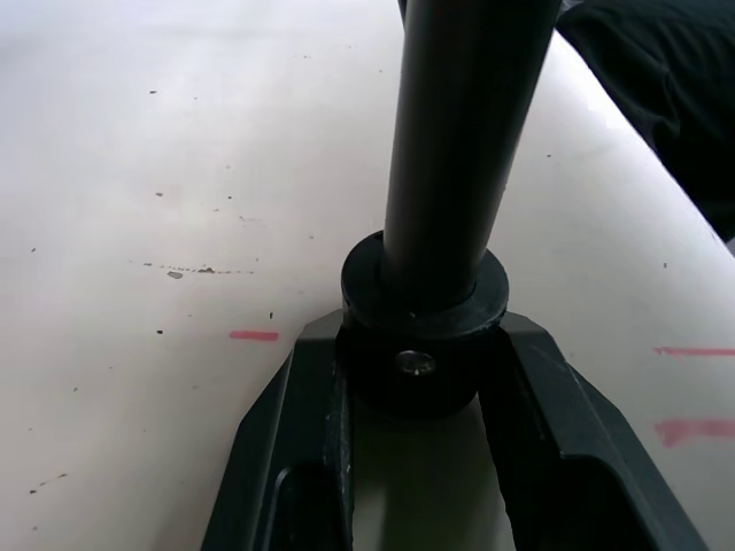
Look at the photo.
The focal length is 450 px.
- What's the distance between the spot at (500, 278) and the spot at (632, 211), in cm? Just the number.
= 9
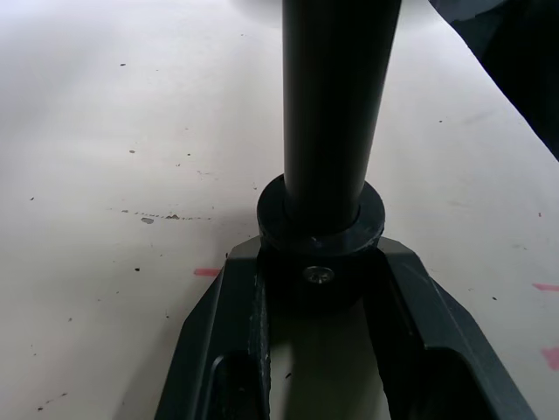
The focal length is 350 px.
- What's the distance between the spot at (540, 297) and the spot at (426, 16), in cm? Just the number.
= 23
